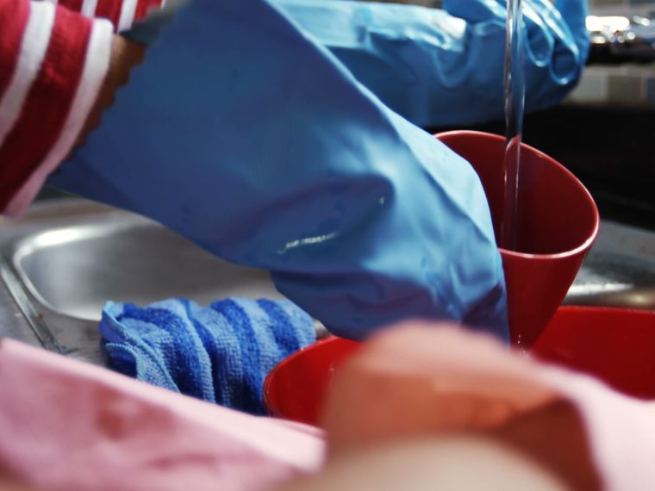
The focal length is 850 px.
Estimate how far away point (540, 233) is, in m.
0.54
